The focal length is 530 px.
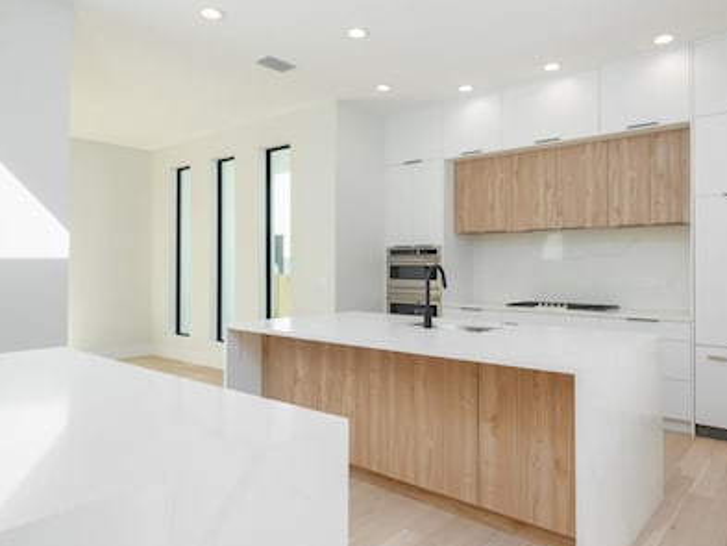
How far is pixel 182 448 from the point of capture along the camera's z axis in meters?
0.92

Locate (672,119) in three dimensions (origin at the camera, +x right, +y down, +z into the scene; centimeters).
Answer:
(217, -108, 358)

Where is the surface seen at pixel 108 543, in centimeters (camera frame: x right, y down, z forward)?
(-34, 36, 75)

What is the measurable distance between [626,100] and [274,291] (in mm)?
3833

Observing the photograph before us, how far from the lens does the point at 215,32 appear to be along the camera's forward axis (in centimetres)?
357

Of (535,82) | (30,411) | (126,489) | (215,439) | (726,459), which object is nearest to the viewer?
(126,489)

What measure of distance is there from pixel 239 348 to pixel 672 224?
3238 mm

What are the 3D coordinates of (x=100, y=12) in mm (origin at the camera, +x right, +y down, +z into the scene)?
(-1579, -1582, 3308)

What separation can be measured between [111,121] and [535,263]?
4.59 metres

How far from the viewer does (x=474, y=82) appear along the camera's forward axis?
4.41 m

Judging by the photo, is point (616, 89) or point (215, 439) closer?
point (215, 439)

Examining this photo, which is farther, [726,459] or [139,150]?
[139,150]

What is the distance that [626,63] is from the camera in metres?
3.80

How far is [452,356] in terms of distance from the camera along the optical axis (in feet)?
6.53

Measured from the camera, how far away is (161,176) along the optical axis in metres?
7.08

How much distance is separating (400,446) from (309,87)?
10.7 ft

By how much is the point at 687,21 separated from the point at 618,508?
2.93 metres

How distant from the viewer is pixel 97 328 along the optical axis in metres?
6.70

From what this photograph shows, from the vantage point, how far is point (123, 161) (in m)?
6.93

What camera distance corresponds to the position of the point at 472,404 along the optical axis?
2.37 m

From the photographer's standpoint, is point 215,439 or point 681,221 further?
point 681,221

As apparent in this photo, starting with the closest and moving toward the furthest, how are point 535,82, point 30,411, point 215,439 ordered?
point 215,439, point 30,411, point 535,82

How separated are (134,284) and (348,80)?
13.7 feet
